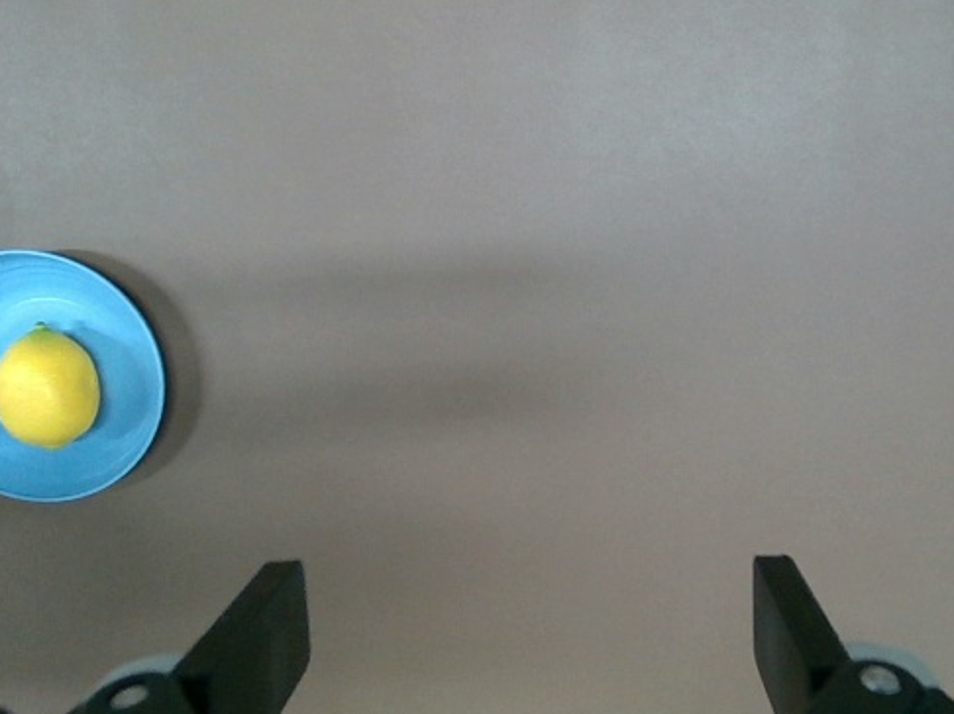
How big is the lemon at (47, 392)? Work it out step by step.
Real span ≈ 7.9 cm
Edge pixels: (12, 346), (80, 435)
Span in the image = √((80 - 12)² + (435 - 346)²) = 112 px
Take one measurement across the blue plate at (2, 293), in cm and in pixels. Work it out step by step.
Real span ≈ 19.4 cm
Edge pixels: (56, 255), (56, 501)
Span in the image = 501 - 255 = 246 px
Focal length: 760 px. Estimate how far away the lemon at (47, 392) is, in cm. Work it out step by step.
Depth = focal length × real span / span in the image = 760 × 7.9 / 112 = 53.6 cm
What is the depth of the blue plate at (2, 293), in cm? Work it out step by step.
Depth = focal length × real span / span in the image = 760 × 19.4 / 246 = 59.9 cm
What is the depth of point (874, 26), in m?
0.555
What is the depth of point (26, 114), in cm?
56.8
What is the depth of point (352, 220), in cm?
57.9
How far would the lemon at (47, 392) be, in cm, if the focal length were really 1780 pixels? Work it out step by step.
Depth = focal length × real span / span in the image = 1780 × 7.9 / 112 = 125.6 cm
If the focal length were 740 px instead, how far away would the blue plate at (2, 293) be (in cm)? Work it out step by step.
Depth = focal length × real span / span in the image = 740 × 19.4 / 246 = 58.4 cm
